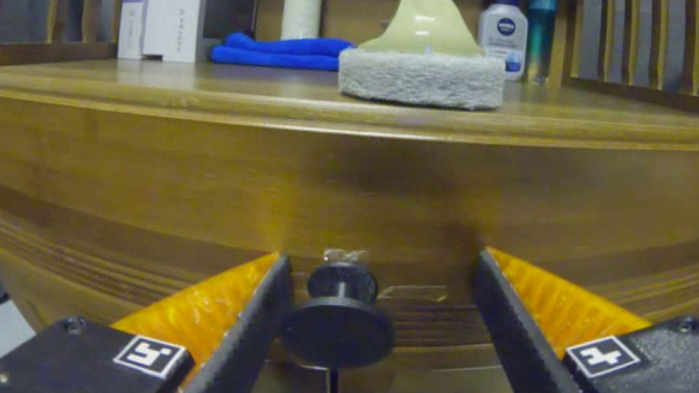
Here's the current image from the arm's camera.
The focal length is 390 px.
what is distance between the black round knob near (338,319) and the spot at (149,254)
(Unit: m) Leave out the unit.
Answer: 0.094
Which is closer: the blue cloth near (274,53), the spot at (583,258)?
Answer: spot at (583,258)
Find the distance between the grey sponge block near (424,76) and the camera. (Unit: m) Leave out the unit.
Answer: 0.144
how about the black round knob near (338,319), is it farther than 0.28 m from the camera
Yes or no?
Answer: No
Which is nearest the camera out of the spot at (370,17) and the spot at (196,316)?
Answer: spot at (196,316)
